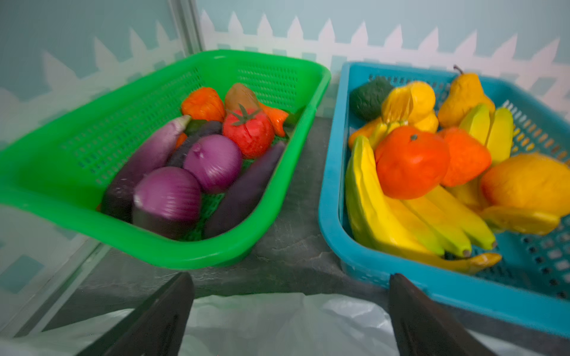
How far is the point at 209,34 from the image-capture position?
40.9 centimetres

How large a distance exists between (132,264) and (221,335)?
119 mm

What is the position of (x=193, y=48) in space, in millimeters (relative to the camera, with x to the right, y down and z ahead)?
(-195, -237, 407)

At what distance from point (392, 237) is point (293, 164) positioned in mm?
103

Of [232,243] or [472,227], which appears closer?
[232,243]

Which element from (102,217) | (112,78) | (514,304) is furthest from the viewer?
(112,78)

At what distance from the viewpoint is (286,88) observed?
39.8cm

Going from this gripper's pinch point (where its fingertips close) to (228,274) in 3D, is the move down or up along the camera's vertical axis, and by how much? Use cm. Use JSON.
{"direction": "down", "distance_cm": 4.8}

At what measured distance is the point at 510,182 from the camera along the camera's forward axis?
0.644 feet

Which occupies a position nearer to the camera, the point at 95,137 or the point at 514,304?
the point at 514,304

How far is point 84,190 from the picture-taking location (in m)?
0.22

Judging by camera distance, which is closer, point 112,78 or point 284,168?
point 284,168

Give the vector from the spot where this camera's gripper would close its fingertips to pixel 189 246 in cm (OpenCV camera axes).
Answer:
(-6.1, -0.7, 3.0)

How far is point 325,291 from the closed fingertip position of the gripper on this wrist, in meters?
0.12

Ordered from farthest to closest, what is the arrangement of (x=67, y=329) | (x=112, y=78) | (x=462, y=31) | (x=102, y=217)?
1. (x=462, y=31)
2. (x=112, y=78)
3. (x=67, y=329)
4. (x=102, y=217)

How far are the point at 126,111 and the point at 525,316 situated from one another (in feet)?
1.30

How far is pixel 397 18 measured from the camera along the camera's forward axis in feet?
1.11

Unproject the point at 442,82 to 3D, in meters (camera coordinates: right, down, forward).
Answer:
(0.257, -0.140, 0.332)

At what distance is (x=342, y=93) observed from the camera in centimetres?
25.9

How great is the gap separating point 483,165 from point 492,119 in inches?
4.07

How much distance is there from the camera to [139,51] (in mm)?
311

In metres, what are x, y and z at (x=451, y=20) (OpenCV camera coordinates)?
(0.267, -0.232, 0.326)

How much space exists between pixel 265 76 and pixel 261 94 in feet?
0.11

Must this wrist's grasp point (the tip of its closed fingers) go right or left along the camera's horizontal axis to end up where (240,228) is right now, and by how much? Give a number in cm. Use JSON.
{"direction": "left", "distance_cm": 3.1}

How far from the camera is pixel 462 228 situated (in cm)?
19.9

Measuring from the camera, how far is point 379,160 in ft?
0.71
